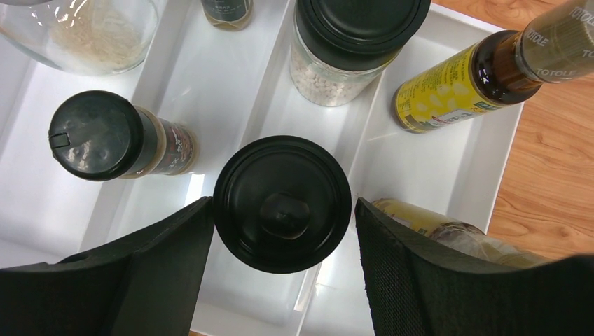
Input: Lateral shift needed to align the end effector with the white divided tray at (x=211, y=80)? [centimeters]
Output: Close to 6.1 cm left.
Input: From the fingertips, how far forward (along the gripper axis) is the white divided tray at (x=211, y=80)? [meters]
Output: 0.127 m in the pointing direction.
